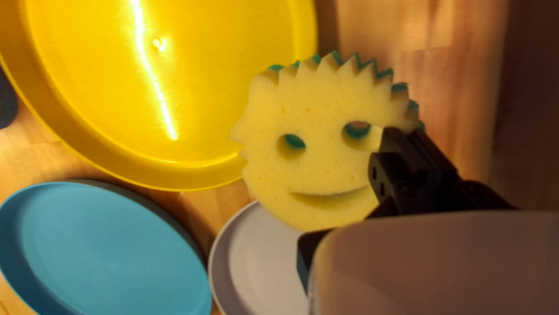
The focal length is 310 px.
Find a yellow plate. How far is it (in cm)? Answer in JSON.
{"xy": [131, 70], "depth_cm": 25.7}
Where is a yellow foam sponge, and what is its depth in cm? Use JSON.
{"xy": [325, 102], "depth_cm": 15.0}
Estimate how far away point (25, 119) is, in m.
0.294
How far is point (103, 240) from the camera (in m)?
0.346
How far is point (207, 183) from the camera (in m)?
0.274
